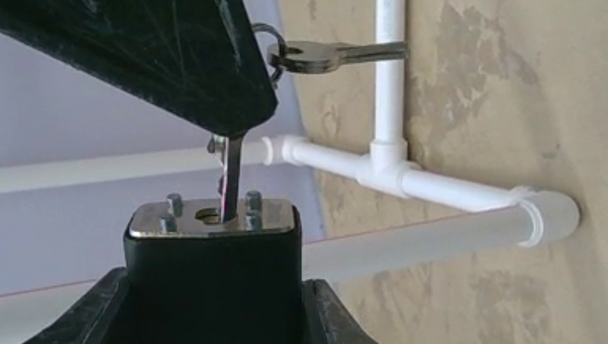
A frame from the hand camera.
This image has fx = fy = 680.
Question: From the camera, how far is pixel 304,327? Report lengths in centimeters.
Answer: approximately 12.3 cm

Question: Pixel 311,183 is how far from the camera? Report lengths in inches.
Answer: approximately 32.3 in

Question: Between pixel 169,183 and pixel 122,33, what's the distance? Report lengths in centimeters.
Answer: approximately 63.7 cm

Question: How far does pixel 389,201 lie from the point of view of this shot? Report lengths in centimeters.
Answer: approximately 68.0 cm

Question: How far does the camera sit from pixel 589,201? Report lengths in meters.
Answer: approximately 0.483 m

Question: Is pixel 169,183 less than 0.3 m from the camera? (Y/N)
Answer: N

